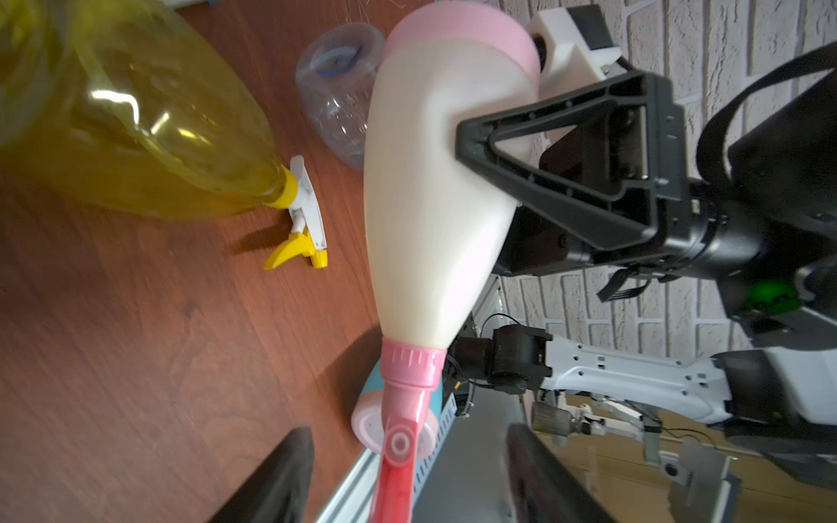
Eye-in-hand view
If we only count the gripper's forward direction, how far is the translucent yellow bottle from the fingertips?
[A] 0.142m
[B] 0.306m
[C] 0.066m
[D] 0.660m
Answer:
C
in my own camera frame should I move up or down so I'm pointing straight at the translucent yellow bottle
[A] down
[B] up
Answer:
B
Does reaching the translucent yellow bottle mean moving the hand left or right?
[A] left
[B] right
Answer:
A
